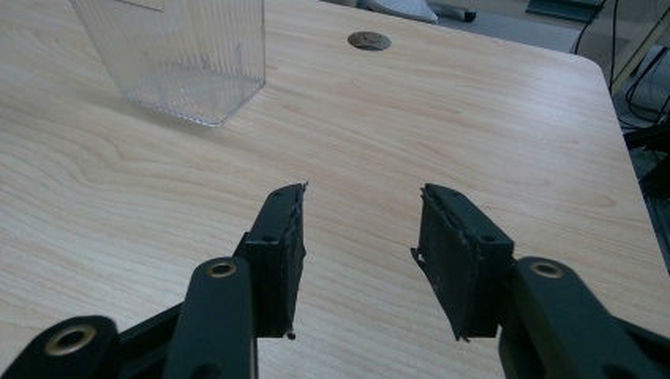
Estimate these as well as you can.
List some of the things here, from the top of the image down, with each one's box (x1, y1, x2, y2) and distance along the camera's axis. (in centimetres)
- clear plastic container: [71, 0, 265, 126]; 22.7 cm
- black cable: [624, 49, 668, 122]; 137.9 cm

